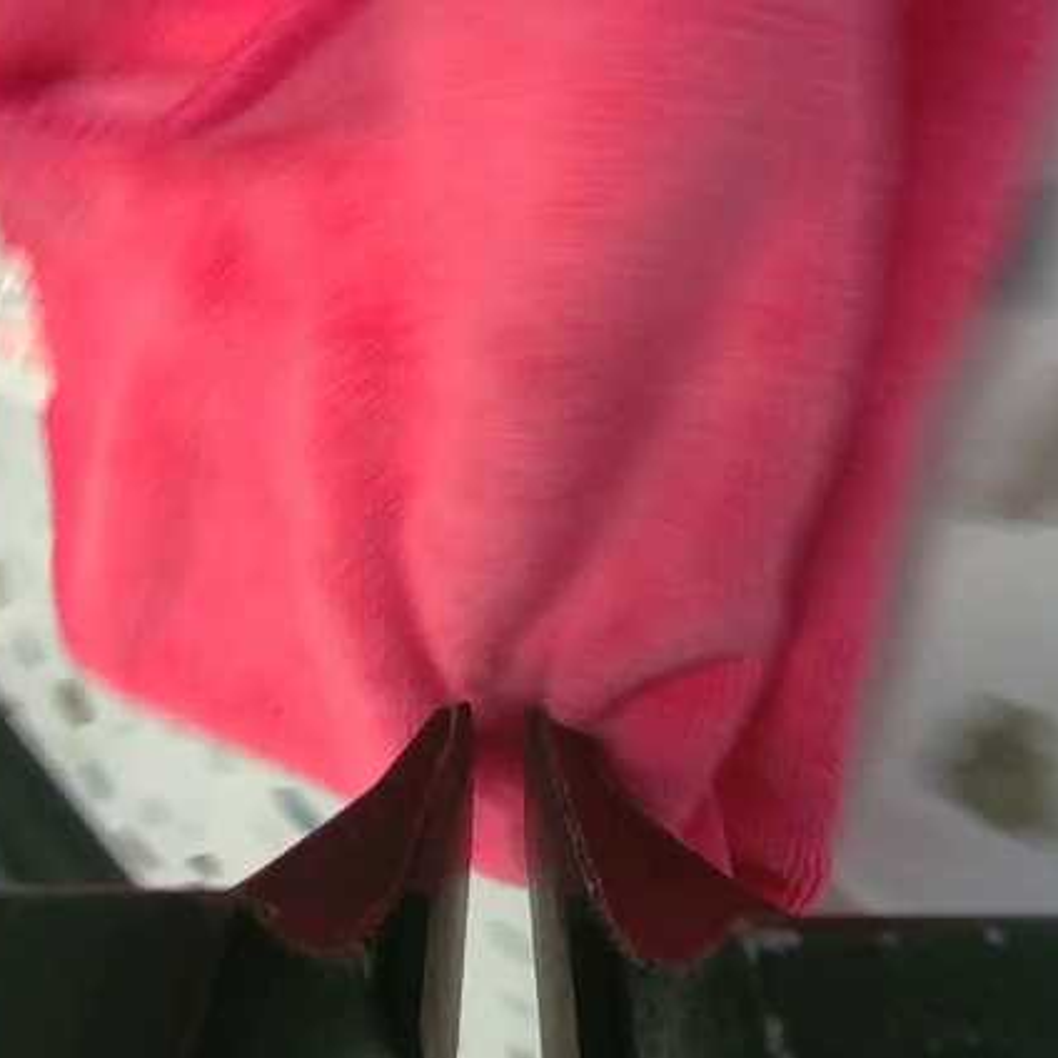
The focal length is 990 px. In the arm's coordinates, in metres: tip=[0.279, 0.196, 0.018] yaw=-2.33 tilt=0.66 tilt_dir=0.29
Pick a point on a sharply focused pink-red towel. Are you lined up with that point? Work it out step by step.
Sharply focused pink-red towel: at (502, 338)
Where the gripper would land if lowered straight down: (494, 732)
Gap right in the image: about -0.003 m
Gap up in the image: about 0.058 m
Image right, in the arm's axes = (cos(yaw), sin(yaw)) = (cos(-2.33), sin(-2.33)) = (-0.688, -0.725)
Image up, in the arm's axes = (-sin(yaw), cos(yaw)) = (0.725, -0.688)
Move = gap right * image right + gap up * image up = -0.003 * (-0.688, -0.725) + 0.058 * (0.725, -0.688) = (0.044, -0.038) m
Target = tip + move = (0.279, 0.196) + (0.044, -0.038) = (0.323, 0.158) m
Length of the move = sqrt(0.044^2 + (-0.038)^2) = 0.058 m
Lined up (within 0.02 m)? 0.058 >= 0.02, so no
